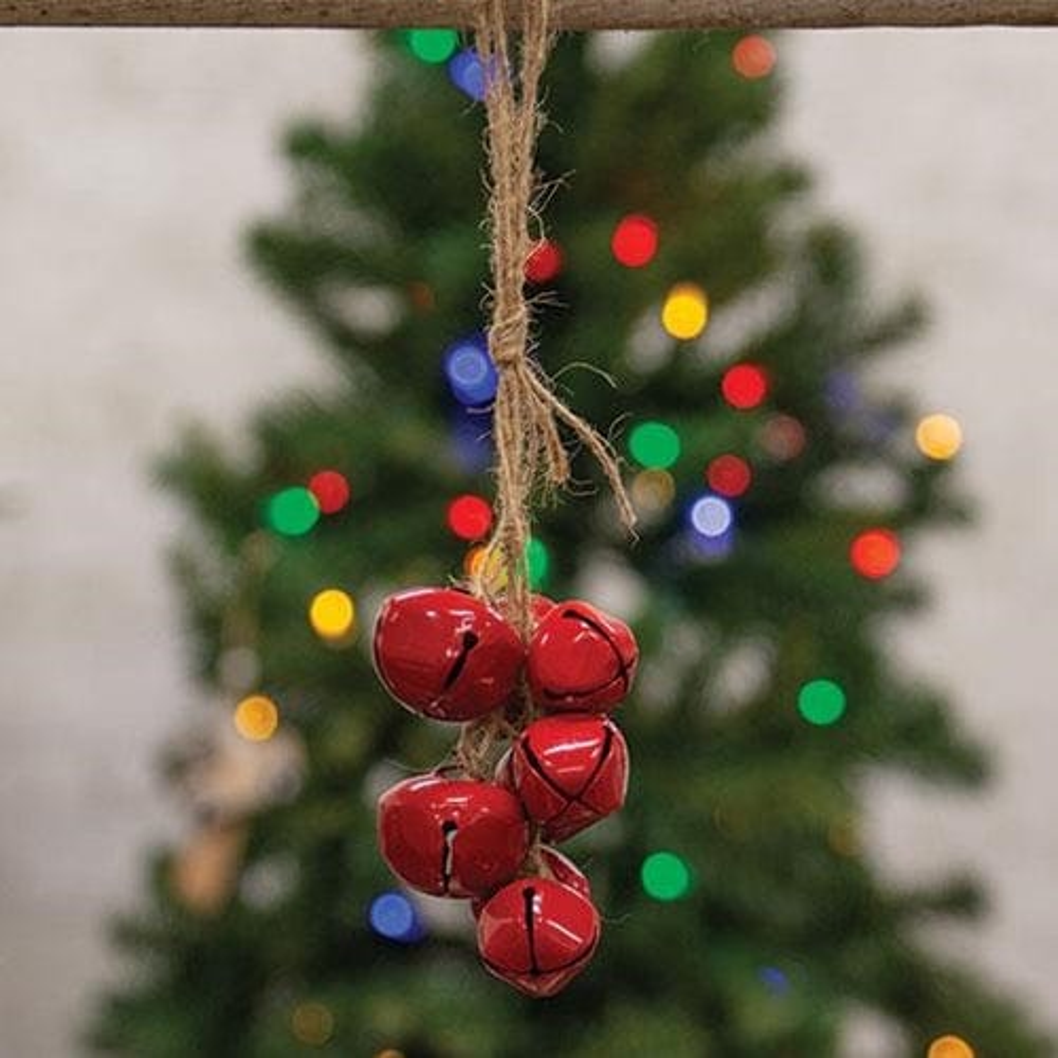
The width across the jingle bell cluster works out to 5 centimeters.
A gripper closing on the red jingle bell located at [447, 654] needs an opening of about 3 centimeters.
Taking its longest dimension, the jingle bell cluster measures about 9 centimeters.
